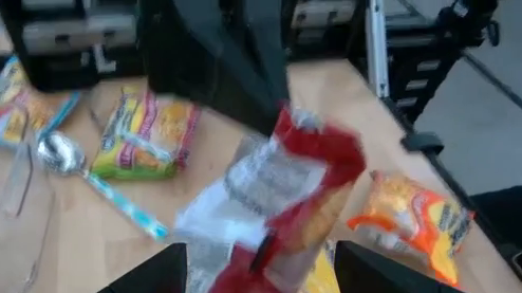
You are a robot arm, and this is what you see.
**Question:** How long is a straight line from the fingertips to the orange ramen packet at (410, 215)?
Options: 14.1 centimetres | 26.6 centimetres | 7.5 centimetres
**Answer:** 26.6 centimetres

